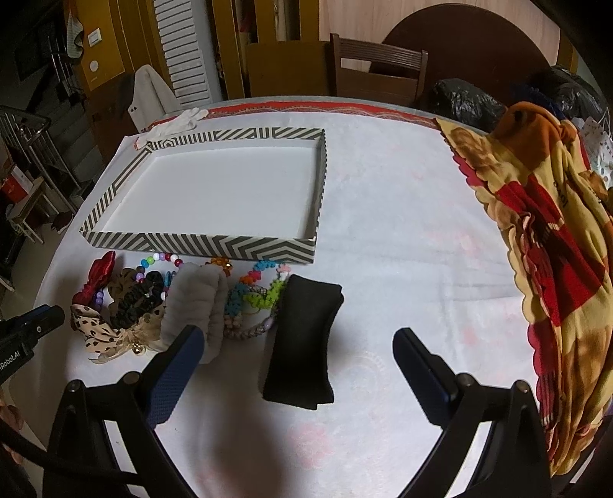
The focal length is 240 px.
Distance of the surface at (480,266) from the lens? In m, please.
About 0.228 metres.
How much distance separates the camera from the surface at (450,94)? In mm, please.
About 499 millimetres.
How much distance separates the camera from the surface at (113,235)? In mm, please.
About 216 millimetres.
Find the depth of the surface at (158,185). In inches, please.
About 12.4 inches.
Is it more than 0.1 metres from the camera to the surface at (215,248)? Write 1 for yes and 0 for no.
1
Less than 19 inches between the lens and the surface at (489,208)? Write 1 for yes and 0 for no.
1
